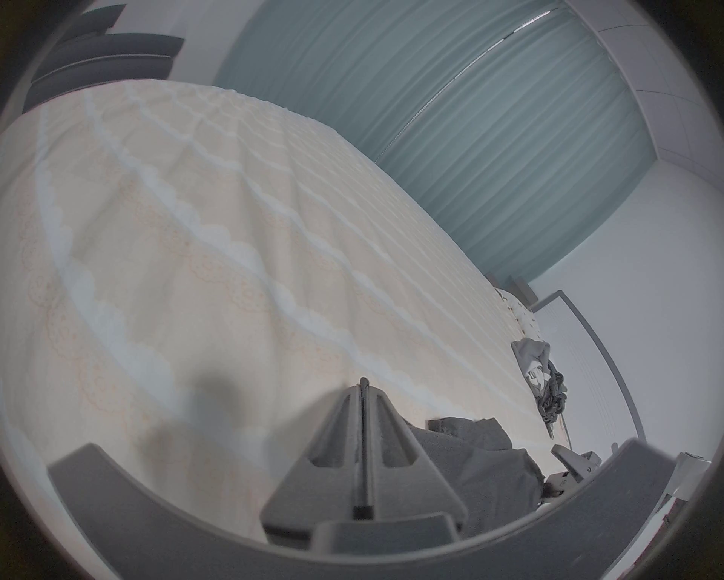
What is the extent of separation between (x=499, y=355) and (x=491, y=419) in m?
0.254

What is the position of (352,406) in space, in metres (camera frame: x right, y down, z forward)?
(-0.004, 0.047, 0.073)

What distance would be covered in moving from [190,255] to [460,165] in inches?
59.67

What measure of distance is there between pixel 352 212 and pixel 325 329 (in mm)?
194

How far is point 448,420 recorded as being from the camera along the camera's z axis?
0.127 m

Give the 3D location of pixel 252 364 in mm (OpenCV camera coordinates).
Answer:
(-48, 33, 76)

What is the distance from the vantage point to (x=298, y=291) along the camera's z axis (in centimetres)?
11.9

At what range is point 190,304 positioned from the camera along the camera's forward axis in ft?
0.228

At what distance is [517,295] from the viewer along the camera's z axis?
141.3 centimetres

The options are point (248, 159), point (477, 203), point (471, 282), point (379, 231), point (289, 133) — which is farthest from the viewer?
point (477, 203)

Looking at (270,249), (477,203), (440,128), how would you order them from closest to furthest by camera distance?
(270,249) < (440,128) < (477,203)

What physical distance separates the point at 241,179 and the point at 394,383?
8.13 inches

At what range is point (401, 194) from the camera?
0.763 meters

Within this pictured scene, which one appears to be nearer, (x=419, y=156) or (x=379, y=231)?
(x=379, y=231)

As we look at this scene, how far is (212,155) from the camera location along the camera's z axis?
0.431 feet

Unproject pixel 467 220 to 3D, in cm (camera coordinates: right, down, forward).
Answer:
(79.7, -52.0, 130.7)

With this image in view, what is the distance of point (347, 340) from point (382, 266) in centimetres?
11.8

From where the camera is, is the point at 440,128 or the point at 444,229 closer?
the point at 440,128

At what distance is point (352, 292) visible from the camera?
15.7 centimetres

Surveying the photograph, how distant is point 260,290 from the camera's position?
0.327 ft

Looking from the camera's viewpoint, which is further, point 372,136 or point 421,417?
point 372,136

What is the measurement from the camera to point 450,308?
30.2cm

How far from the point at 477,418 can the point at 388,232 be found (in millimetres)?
288
